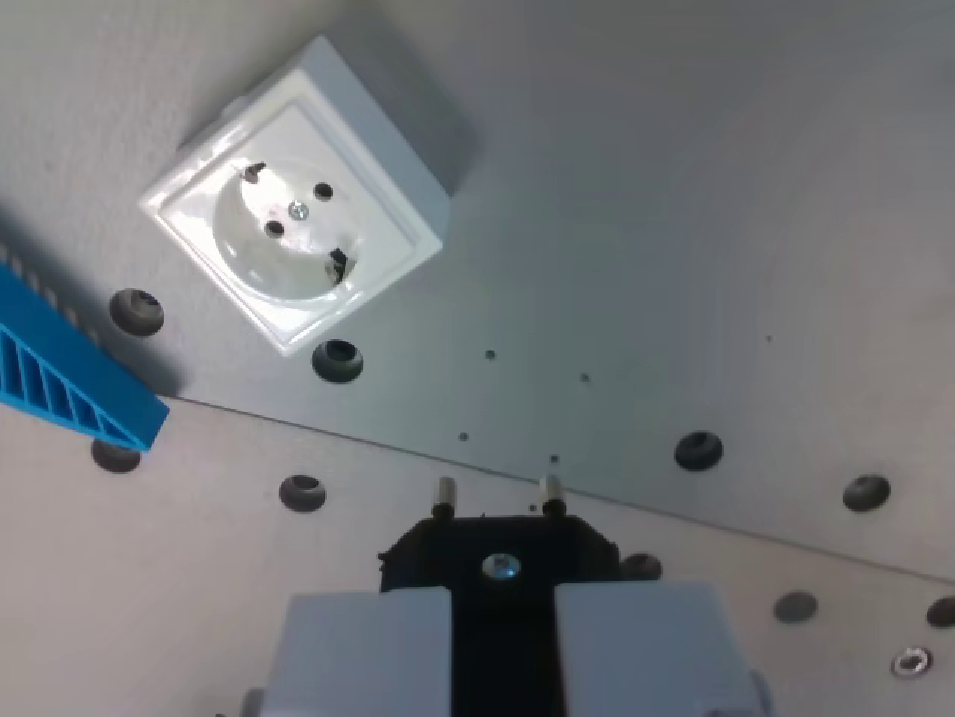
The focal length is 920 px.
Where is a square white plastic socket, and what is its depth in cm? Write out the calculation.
Location: (303, 202)
Endpoints: (208, 276), (396, 128)
Size in the image = √((396 - 208)² + (276 - 128)²) = 239 px
Real size ≈ 7.1 cm
Depth = focal length × real size / size in the image = 920 × 7.1 / 239 = 27.3 cm
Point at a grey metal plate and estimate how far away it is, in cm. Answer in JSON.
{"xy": [705, 217], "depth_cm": 30.2}
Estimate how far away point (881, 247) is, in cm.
30.9
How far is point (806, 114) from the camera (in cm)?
28.7
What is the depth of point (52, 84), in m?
0.280
